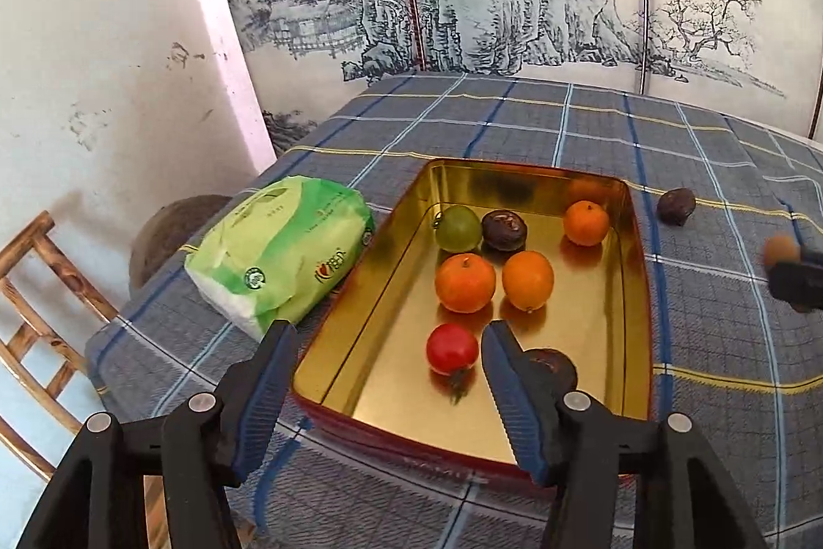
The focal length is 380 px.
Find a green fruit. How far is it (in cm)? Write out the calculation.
Location: (459, 228)
Endpoints: (434, 231), (480, 227)
Span in pixels = sqrt((480 - 434)^2 + (231 - 227)^2) = 46 px
True span: about 3.6 cm
Depth = focal length * true span / span in pixels = 380 * 3.6 / 46 = 29.7 cm
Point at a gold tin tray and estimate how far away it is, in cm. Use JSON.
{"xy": [640, 304], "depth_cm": 18.6}
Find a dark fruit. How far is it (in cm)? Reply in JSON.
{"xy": [676, 206], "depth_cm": 26.9}
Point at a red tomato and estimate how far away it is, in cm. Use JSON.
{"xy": [452, 348], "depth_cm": 20.3}
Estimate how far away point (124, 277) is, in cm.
76.0
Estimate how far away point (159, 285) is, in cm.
32.3
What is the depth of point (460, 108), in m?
0.551
